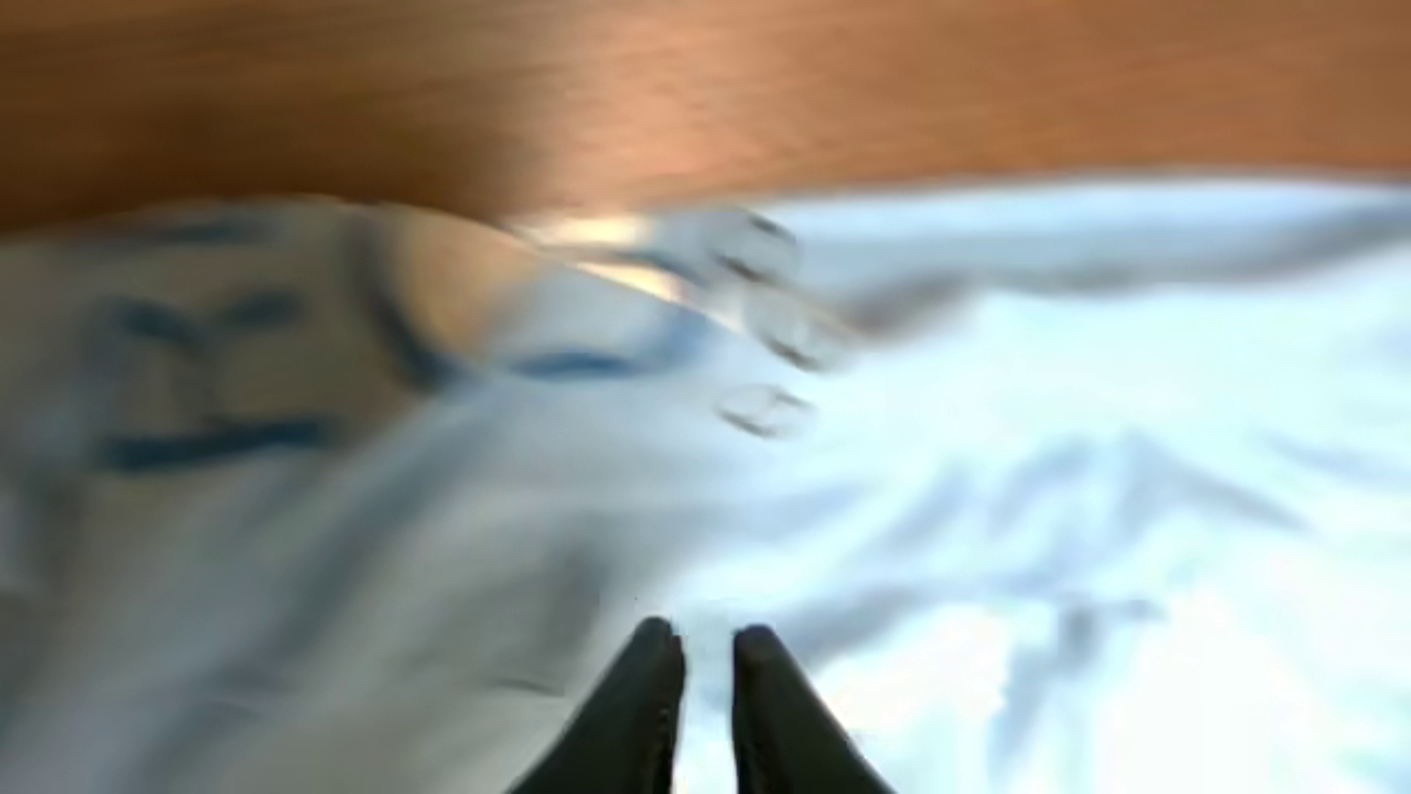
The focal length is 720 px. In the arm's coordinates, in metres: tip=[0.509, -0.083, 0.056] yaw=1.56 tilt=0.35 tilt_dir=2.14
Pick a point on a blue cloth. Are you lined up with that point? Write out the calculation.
Blue cloth: at (1059, 444)
Spot straight below the gripper: (620, 486)
Gap right in the image: about 0.111 m
Gap up in the image: about -0.001 m
Image right, in the arm's axes = (cos(yaw), sin(yaw)) = (cos(1.56), sin(1.56)) = (0.011, 1.000)
Image up, in the arm's axes = (-sin(yaw), cos(yaw)) = (-1.000, 0.011)
Move = gap right * image right + gap up * image up = 0.111 * (0.011, 1.000) + (-0.001) * (-1.000, 0.011) = (0.002, 0.111) m
Goal = tip + move = (0.509, -0.083) + (0.002, 0.111) = (0.511, 0.028) m
Distance to move = sqrt(0.002^2 + 0.111^2) = 0.111 m
Lined up (within 0.02 m)? 0.111 >= 0.02, so no
